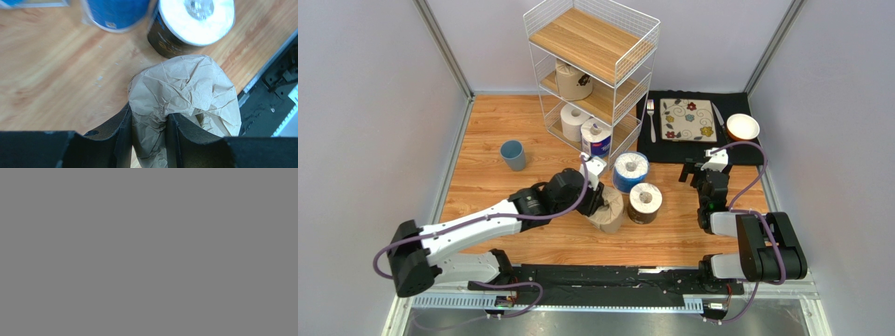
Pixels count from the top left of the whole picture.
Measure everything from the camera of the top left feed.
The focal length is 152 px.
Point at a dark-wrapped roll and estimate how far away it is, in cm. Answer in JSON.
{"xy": [190, 26], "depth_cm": 18.3}
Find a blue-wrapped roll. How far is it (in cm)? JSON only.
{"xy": [115, 14], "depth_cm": 19.6}
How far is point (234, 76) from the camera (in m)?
0.31
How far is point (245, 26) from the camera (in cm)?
31.6
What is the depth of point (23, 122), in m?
0.24
